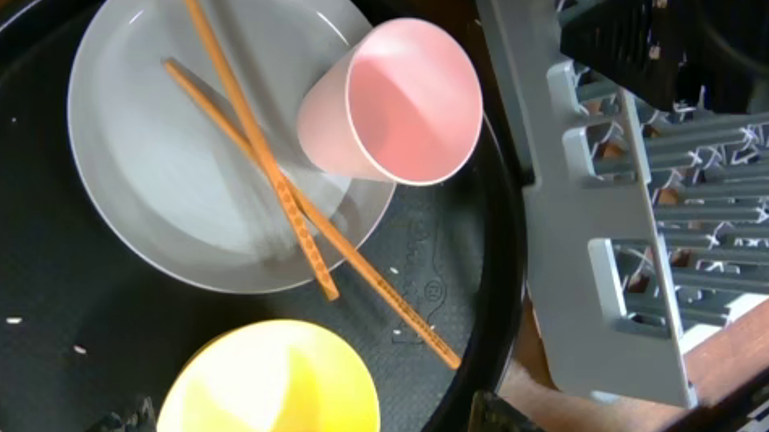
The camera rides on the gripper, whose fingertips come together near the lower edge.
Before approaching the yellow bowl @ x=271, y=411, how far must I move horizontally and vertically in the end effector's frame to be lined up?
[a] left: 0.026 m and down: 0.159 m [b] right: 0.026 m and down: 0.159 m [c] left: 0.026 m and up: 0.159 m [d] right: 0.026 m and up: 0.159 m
a
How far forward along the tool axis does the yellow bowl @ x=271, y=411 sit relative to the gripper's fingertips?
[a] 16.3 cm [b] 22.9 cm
a
